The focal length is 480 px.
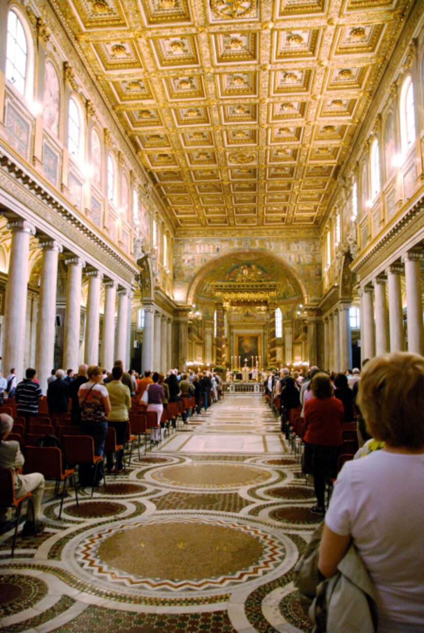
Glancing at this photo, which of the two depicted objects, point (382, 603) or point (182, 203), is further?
point (182, 203)

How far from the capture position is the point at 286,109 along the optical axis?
20.3 metres

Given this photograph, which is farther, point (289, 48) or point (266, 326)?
point (266, 326)

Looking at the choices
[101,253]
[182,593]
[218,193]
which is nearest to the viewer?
[182,593]

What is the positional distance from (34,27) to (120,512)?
1326cm

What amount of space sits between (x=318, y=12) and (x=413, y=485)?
16.3 meters

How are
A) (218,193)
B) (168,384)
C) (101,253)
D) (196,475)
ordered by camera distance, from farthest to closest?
(218,193)
(101,253)
(168,384)
(196,475)

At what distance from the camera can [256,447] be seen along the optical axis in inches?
438

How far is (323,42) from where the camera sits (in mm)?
15695

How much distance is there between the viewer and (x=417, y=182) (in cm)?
1376

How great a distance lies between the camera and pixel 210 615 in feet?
11.2

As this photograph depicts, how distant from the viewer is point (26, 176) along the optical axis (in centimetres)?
1212

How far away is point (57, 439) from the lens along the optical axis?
5836 millimetres

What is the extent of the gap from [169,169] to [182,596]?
80.8 feet

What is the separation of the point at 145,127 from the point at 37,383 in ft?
53.5

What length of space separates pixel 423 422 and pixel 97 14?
1687 centimetres

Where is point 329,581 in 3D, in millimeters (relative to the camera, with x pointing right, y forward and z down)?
(422, 1706, 949)

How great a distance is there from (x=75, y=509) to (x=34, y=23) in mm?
13136

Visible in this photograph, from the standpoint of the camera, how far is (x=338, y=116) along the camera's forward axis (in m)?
20.5

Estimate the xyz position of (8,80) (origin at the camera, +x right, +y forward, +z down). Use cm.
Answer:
(-499, 1167, -578)

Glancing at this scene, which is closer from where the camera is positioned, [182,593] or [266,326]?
[182,593]

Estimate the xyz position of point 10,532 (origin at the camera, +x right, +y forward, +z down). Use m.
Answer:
(-2.18, 5.14, 2.34)

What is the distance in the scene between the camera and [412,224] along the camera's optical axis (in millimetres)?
14344
